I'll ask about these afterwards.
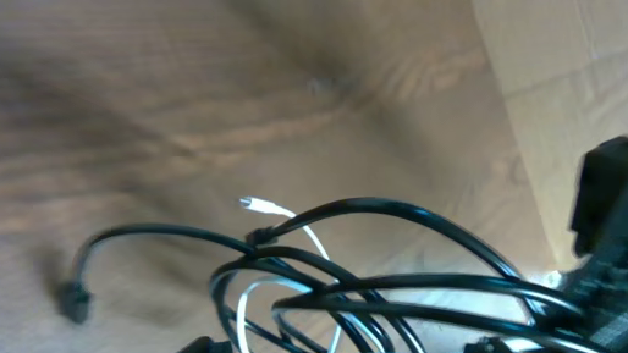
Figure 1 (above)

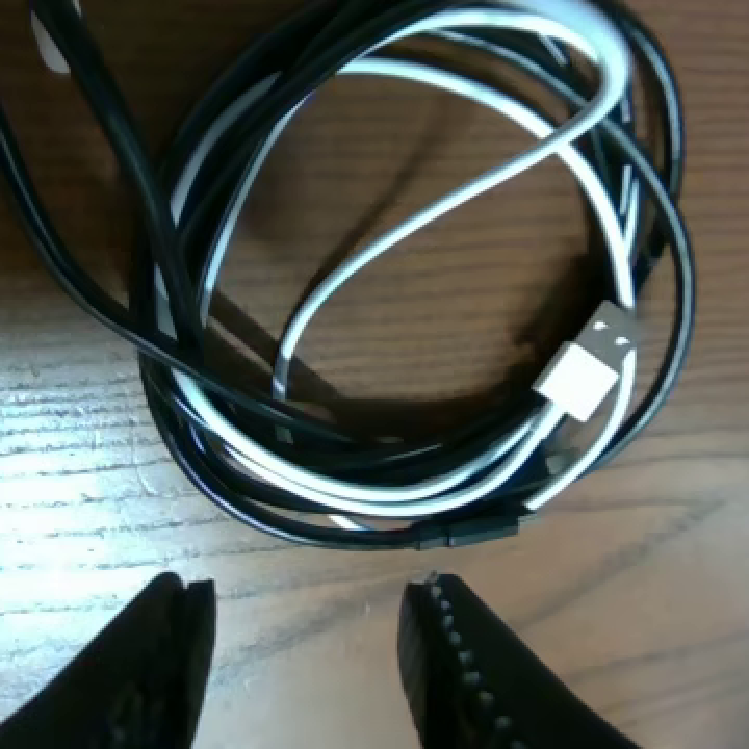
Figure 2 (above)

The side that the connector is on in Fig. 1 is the left.
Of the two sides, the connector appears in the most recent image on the right.
